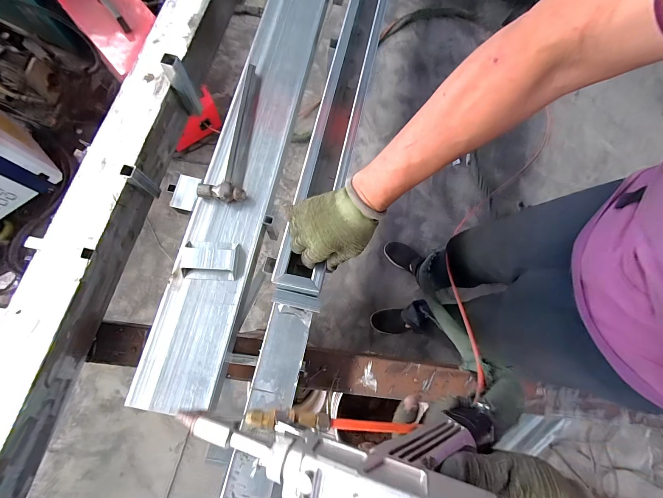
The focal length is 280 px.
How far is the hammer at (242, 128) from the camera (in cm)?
64.1
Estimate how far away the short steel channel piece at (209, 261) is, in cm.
56.9
